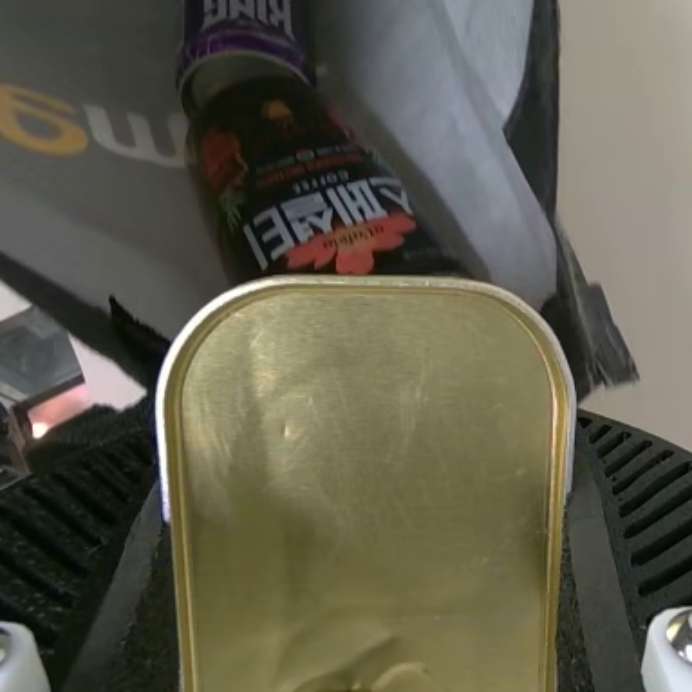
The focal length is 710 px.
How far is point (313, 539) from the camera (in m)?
0.10
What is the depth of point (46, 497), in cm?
9.1
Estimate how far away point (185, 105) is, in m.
0.28
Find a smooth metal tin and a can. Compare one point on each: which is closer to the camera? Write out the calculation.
Smooth metal tin: pixel (367, 434), depth ≈ 9.6 cm
Can: pixel (243, 0), depth ≈ 28.0 cm
Comparison: 9.6 < 28.0
Closer: smooth metal tin
